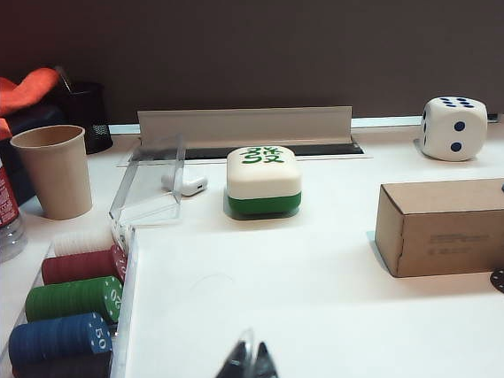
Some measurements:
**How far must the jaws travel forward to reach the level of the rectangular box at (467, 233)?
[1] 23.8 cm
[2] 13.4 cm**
1

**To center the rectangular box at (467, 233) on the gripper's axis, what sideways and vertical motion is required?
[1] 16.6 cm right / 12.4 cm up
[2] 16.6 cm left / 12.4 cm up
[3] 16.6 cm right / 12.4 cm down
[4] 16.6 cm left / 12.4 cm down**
3

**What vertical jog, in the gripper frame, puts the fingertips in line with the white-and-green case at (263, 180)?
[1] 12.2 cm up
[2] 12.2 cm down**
2

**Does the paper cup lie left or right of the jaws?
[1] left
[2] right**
1

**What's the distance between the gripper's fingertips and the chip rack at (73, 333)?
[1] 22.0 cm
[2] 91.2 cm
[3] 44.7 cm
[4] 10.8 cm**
1

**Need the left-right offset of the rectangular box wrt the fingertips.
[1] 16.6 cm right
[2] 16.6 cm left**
1

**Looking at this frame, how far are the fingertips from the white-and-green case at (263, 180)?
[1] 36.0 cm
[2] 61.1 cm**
1

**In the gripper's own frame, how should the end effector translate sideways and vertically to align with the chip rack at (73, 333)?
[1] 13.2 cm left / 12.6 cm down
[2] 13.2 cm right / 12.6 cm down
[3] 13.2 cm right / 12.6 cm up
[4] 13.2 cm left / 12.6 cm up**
1

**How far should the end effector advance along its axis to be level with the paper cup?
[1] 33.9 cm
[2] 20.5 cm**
1

